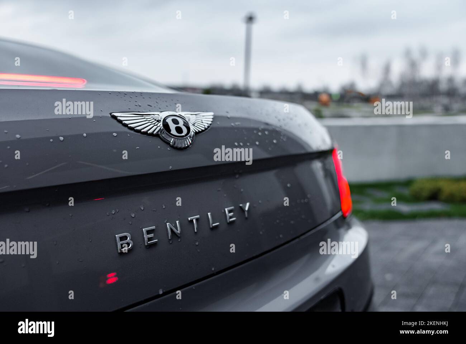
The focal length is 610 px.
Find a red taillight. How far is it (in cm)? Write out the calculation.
Position in the image: (342, 186)
Opposite edges: (334, 149), (348, 214)
Span in the image = √((348 − 334)² + (214 − 149)²) = 66 px
Real span ≈ 16.2 cm
Depth = focal length × real span / span in the image = 610 × 16.2 / 66 = 149.7 cm
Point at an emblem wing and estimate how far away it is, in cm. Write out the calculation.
Position in the image: (141, 121)
Opposite edges: (112, 116), (161, 125)
Span in the image = √((161 − 112)² + (125 − 116)²) = 50 px
Real span ≈ 8.9 cm
Depth = focal length × real span / span in the image = 610 × 8.9 / 50 = 108.6 cm
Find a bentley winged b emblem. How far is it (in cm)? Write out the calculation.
Position in the image: (168, 125)
Opposite edges: (111, 116), (207, 128)
Span in the image = √((207 − 111)² + (128 − 116)²) = 97 px
Real span ≈ 17.5 cm
Depth = focal length × real span / span in the image = 610 × 17.5 / 97 = 110.1 cm
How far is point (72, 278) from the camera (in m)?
1.004
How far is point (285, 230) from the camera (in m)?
1.274
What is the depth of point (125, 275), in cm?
104.2
